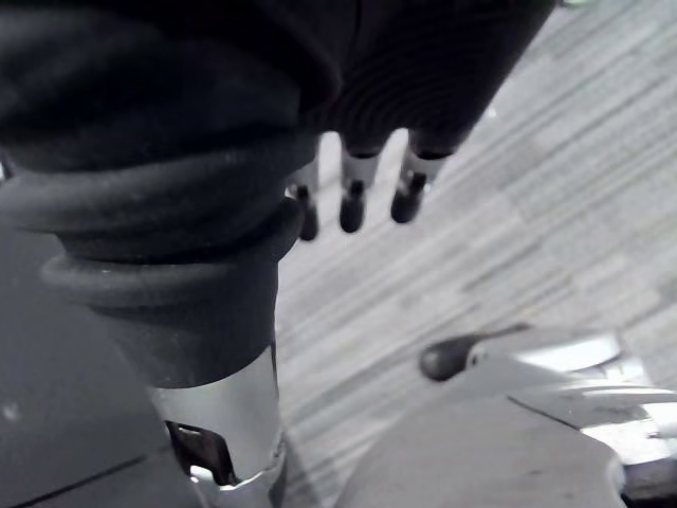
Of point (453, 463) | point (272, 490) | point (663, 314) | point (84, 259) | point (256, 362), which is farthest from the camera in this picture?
point (663, 314)

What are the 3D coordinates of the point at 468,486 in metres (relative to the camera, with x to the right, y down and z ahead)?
(0.058, 0.092, 0.132)

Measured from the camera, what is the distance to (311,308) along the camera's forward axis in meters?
0.624

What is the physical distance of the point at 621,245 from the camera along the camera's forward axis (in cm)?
48.0

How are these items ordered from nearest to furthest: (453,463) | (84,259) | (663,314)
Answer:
(84,259), (453,463), (663,314)

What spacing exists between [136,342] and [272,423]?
1.89 inches

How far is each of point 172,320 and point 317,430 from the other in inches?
23.50

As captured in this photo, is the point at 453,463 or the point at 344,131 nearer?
the point at 344,131

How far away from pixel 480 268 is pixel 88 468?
573mm

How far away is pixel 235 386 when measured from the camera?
3.18 inches

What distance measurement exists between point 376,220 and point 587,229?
33.4 cm

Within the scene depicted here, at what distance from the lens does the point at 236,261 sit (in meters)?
0.064

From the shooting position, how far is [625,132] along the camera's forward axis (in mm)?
496

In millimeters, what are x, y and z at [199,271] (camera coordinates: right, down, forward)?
(-25, 1, 61)

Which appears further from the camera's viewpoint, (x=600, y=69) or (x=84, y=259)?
(x=600, y=69)

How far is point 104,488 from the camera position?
1.013 ft

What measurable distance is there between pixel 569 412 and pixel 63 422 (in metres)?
0.425

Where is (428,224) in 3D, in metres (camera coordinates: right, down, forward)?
(0.178, -0.074, 0.572)

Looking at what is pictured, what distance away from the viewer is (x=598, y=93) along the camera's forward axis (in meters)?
0.515

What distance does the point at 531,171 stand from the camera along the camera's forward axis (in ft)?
1.742

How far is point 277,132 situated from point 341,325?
0.563 meters

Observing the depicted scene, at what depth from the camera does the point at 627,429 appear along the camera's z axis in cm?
15.3
